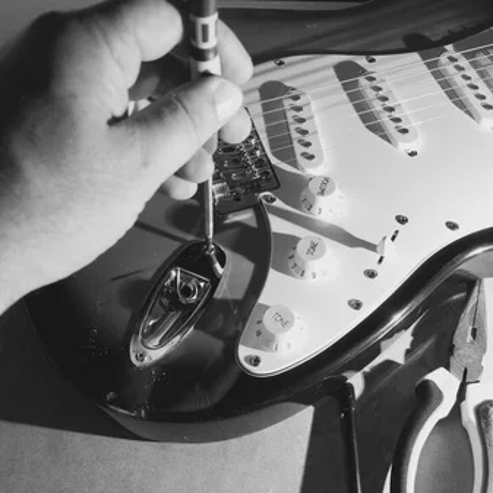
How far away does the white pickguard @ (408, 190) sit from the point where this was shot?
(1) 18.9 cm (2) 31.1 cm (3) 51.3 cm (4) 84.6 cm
(3)
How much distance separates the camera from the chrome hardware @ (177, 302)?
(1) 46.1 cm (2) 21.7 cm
(1)
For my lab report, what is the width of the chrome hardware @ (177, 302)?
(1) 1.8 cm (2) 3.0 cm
(2)
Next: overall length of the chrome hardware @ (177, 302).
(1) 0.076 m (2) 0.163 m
(1)
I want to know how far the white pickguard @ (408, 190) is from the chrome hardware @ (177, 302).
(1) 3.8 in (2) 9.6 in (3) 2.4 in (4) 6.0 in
(4)
